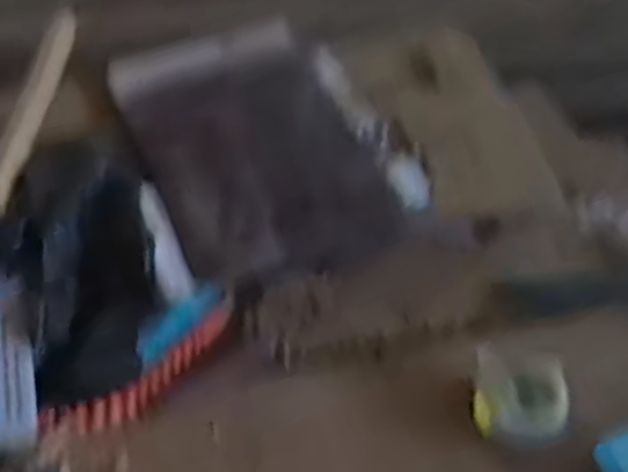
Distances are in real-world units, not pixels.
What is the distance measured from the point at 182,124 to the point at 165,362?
0.222 metres

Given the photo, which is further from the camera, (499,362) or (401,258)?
(401,258)

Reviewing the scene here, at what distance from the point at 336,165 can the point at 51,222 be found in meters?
0.256

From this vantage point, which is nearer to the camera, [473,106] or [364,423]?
[364,423]

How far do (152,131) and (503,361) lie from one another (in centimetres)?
36.4

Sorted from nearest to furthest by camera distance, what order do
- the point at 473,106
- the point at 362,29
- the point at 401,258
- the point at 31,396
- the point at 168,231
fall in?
the point at 31,396
the point at 168,231
the point at 401,258
the point at 473,106
the point at 362,29

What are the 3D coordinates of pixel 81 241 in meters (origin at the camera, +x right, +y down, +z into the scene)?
(-0.192, 0.005, 0.654)

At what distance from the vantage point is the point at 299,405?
2.175 feet

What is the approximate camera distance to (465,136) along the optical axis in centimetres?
83.8

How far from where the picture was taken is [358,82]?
947 mm

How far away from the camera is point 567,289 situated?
78.6cm

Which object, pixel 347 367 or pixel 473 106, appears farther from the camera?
pixel 473 106

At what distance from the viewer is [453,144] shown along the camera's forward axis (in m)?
0.851

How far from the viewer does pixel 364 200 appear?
727 mm

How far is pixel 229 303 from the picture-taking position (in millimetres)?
703

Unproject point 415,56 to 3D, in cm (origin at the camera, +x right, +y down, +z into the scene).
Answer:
(11.1, -19.7, 87.3)

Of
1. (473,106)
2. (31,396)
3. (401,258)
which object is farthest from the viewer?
(473,106)

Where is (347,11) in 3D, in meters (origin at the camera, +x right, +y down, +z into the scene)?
(0.042, -0.288, 1.010)

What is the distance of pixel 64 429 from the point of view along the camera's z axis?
0.611m

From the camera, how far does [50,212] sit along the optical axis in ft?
2.173

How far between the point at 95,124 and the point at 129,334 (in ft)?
0.729

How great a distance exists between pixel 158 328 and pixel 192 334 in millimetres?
33

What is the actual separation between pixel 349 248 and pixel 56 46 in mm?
358
